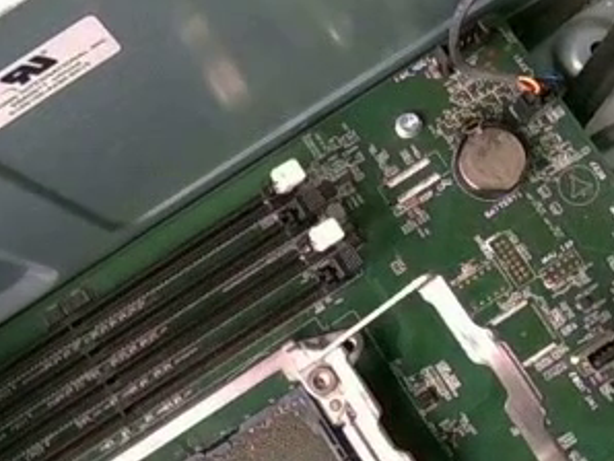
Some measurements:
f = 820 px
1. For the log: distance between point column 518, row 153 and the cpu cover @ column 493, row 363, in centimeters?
Close to 6.3 cm.
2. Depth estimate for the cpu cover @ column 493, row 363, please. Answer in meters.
Roughly 0.239 m.
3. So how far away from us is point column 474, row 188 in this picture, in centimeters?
It's about 24.4 cm away.
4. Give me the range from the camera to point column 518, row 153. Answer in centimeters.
Close to 24.3 cm.
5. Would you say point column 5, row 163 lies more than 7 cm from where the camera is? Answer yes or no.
Yes
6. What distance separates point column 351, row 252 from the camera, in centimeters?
Somewhere near 23.7 cm.
